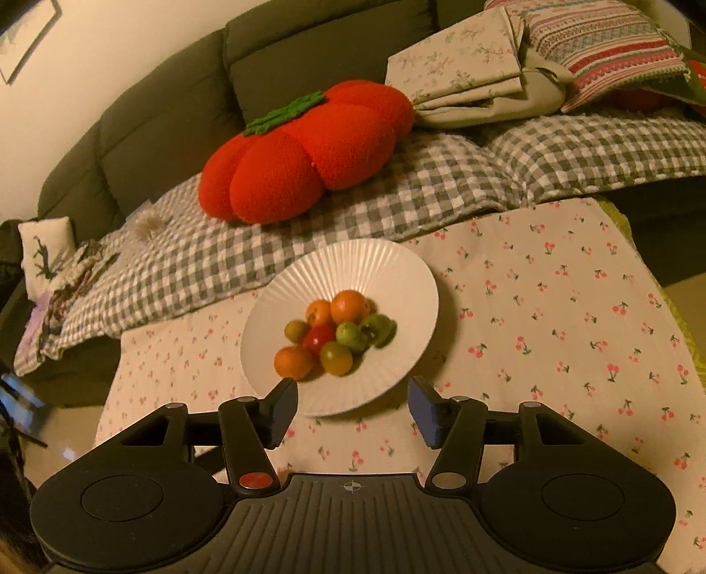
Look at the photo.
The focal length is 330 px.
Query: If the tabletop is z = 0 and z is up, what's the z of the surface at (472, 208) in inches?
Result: around 1.3 inches
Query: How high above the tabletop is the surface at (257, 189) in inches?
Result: around 4.9 inches
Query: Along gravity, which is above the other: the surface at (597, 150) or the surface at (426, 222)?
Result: the surface at (597, 150)
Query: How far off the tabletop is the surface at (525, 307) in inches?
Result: around 0.0 inches
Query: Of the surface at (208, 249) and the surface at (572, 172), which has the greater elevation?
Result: the surface at (208, 249)
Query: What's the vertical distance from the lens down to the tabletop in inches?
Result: around 10.6 inches
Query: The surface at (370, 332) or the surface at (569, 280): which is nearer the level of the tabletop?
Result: the surface at (569, 280)
